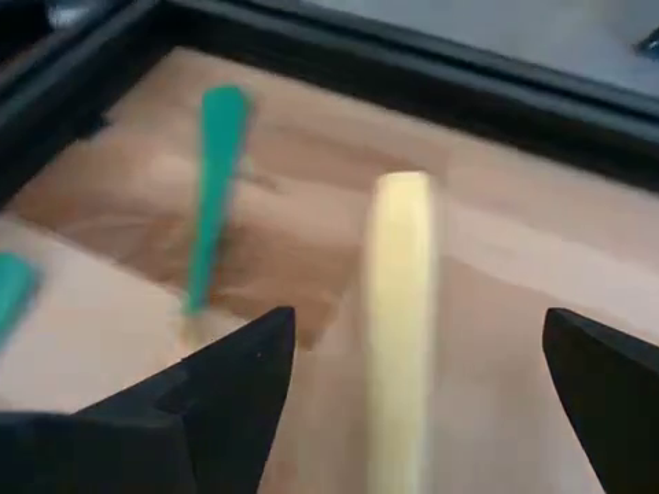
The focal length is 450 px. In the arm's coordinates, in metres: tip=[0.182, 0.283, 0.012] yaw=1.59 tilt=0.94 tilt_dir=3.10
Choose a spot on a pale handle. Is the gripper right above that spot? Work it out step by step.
Pale handle: at (397, 316)
Going straight down, the gripper lands at: (402, 345)
Gap right in the image ≈ -0.002 m
Gap up in the image ≈ 0.008 m
Image right, in the arm's axes = (cos(yaw), sin(yaw)) = (cos(1.59), sin(1.59)) = (-0.019, 1.000)
Image up, in the arm's axes = (-sin(yaw), cos(yaw)) = (-1.000, -0.019)
Move = gap right × image right + gap up × image up = -0.002 × (-0.019, 1.000) + 0.008 × (-1.000, -0.019) = (-0.008, -0.002) m
Goal = tip + move = (0.182, 0.283) + (-0.008, -0.002) = (0.174, 0.281) m
Distance to move = √((-0.008)² + (-0.002)²) = 0.008 m
Lined up (within 0.02 m)? 0.008 < 0.02, so yes
